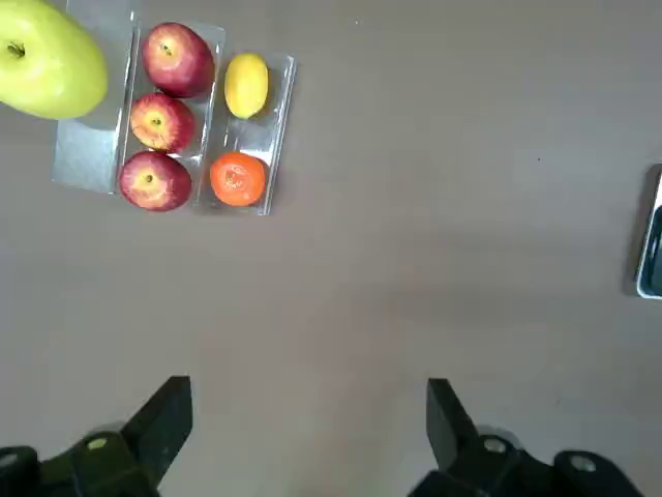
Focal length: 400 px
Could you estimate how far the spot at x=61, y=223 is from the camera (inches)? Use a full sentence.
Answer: From where the picture was taken, the spot at x=61, y=223 is about 25.4 inches away.
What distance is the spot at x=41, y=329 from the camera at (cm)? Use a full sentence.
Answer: The distance from the camera to the spot at x=41, y=329 is 67.6 centimeters.
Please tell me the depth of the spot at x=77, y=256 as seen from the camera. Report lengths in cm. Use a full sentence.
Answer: In this image, the depth of the spot at x=77, y=256 is roughly 65.3 centimeters.
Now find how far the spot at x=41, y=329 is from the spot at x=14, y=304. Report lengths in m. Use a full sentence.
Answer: The spot at x=14, y=304 and the spot at x=41, y=329 are 0.060 meters apart.
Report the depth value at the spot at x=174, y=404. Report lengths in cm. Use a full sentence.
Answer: The estimated depth of the spot at x=174, y=404 from the camera is 12.6 centimeters.
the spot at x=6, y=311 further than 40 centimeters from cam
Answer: Yes
